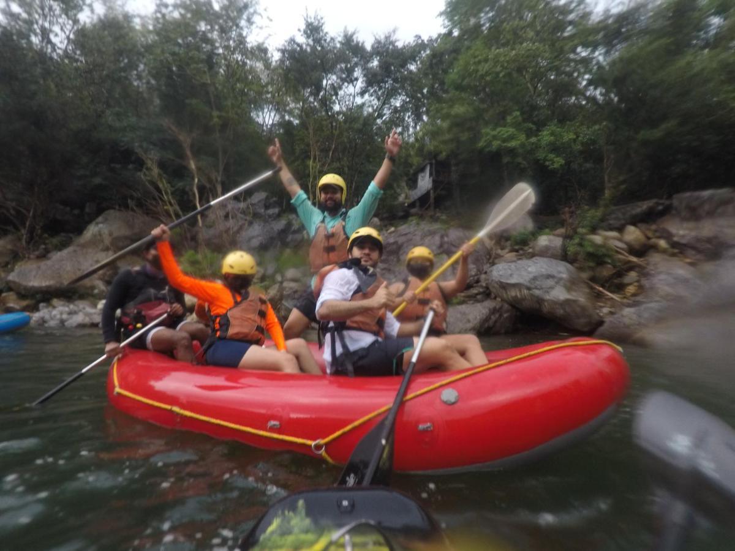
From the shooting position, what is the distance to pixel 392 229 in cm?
1606

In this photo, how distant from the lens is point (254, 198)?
15375mm

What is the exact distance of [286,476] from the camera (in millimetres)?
2752

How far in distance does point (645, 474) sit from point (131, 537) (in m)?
2.70

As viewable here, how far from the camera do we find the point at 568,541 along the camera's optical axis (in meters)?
2.11

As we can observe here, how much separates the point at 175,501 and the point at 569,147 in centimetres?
1290

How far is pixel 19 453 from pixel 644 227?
475 inches

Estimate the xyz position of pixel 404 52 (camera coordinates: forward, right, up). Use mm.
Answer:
(17000, 1313, 7908)

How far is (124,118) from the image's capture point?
634 inches

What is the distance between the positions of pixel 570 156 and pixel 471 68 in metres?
3.69

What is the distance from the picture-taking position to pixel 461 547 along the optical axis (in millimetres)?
2004

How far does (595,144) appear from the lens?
12.8 m

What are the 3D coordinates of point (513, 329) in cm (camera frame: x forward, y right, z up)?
(927, 282, -103)

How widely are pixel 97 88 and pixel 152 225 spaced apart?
564cm

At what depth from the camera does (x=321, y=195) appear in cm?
425

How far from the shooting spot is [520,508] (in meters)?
2.38

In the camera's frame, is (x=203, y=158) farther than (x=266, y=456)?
Yes

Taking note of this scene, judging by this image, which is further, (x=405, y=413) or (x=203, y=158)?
(x=203, y=158)

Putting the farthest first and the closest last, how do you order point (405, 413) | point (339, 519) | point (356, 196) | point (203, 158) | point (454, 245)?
point (356, 196) > point (203, 158) > point (454, 245) > point (405, 413) > point (339, 519)

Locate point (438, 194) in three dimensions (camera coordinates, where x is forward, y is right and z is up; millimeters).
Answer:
(17312, 2574, 2928)

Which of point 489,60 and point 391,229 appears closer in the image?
point 489,60

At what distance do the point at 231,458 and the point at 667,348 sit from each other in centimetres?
639

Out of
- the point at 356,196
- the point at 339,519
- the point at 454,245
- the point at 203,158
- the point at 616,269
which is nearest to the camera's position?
the point at 339,519
